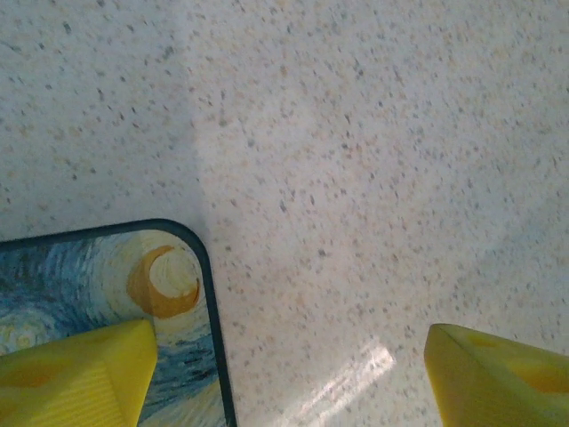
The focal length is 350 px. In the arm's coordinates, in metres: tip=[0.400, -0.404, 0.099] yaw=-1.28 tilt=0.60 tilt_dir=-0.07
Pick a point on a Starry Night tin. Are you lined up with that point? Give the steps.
Starry Night tin: pixel (99, 276)
Going straight down, the gripper lands at: (251, 294)
Gap right in the picture ≈ -0.072 m
Gap up in the picture ≈ 0.011 m
Picture right, in the arm's axes = (cos(yaw), sin(yaw)) = (cos(-1.28), sin(-1.28)) = (0.287, -0.958)
Picture up, in the arm's axes = (-sin(yaw), cos(yaw)) = (0.958, 0.287)
Move = gap right * picture right + gap up * picture up = -0.072 * (0.287, -0.958) + 0.011 * (0.958, 0.287) = (-0.010, 0.072) m
Target = tip + move = (0.400, -0.404) + (-0.010, 0.072) = (0.390, -0.332) m
Length of the move = sqrt((-0.010)^2 + 0.072^2) = 0.073 m
Lined up (within 0.02 m)? 0.073 >= 0.02, so no
